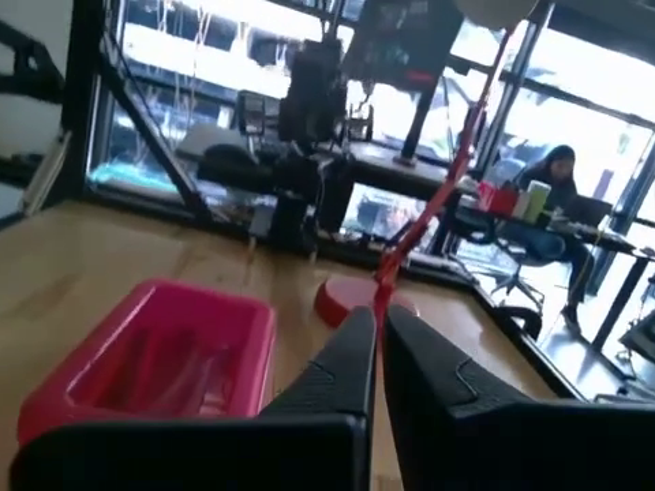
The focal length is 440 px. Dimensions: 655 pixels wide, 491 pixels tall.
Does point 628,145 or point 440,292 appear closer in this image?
point 440,292

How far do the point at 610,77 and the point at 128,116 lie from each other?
3.74m

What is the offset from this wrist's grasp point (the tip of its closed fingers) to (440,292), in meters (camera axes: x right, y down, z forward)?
(0.187, 0.064, 0.674)

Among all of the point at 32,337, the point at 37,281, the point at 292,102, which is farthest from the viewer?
the point at 292,102

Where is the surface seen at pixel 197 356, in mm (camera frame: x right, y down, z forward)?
(-119, 102, 407)

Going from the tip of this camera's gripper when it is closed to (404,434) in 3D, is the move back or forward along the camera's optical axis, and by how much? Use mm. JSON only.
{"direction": "back", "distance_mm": 29}

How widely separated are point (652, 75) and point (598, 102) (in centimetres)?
42.1

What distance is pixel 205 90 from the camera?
311.4 centimetres

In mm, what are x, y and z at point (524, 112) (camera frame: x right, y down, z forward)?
(1524, -1028, 3397)

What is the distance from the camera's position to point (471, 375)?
0.07 m

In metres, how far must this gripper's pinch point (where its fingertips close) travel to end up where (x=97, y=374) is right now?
0.27

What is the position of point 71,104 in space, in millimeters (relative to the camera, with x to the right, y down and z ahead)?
(-385, -213, 669)

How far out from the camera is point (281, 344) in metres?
0.48

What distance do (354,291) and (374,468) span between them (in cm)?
28.9

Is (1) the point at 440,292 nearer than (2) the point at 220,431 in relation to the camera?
No

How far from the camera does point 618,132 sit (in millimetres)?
3429

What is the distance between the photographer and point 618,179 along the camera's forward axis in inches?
139.42

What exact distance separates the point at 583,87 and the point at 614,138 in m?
0.49

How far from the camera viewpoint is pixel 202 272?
23.35 inches

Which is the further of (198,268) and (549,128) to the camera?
(549,128)

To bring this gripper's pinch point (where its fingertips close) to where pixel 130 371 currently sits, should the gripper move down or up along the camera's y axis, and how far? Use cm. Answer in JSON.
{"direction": "down", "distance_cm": 8.4}

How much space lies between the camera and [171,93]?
3.13m

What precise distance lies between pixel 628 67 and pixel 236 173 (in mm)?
3582

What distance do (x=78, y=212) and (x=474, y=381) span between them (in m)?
0.72

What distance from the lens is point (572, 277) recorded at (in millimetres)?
3287

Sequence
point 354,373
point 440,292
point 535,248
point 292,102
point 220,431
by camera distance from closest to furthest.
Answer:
1. point 220,431
2. point 354,373
3. point 292,102
4. point 440,292
5. point 535,248

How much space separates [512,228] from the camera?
10.026 ft
